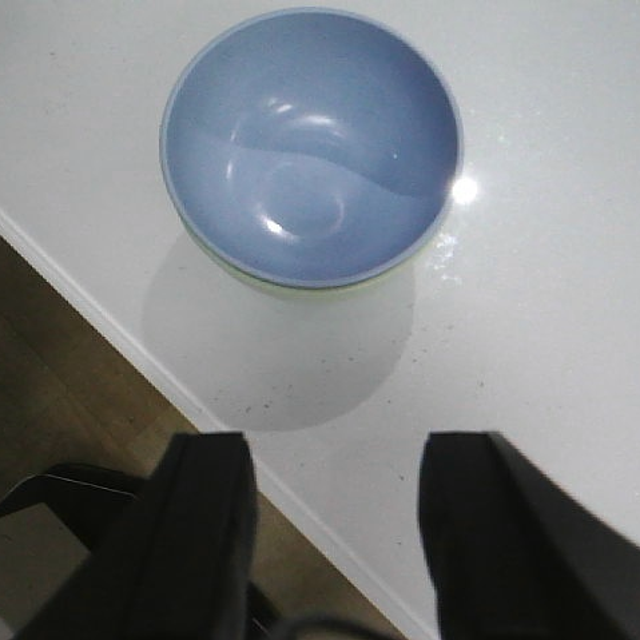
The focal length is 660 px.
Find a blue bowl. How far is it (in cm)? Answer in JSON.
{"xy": [309, 136], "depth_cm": 34.8}
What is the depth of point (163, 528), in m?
0.09
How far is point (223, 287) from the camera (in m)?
0.35
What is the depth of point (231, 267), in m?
0.28
